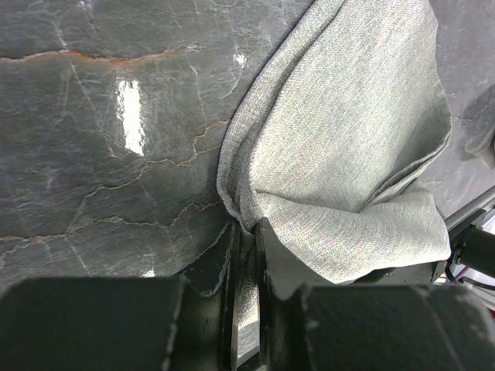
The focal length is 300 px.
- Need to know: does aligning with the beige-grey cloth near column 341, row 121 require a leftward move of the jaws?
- no
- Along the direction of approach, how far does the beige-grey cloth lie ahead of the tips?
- 2.7 in
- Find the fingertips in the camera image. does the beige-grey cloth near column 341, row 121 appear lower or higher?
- higher
